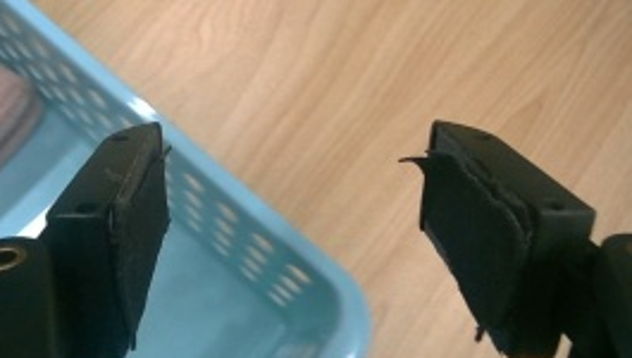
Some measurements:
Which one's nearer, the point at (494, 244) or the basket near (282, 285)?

Should be the point at (494, 244).

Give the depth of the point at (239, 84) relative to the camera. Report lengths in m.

0.260 m from the camera.

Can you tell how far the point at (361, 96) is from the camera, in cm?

Maybe 27.0 cm.

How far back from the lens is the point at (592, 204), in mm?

271 mm from the camera.

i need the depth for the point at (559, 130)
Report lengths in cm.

The depth is 28.3 cm.

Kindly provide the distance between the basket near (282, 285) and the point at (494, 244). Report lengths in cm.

About 11.1 cm apart.

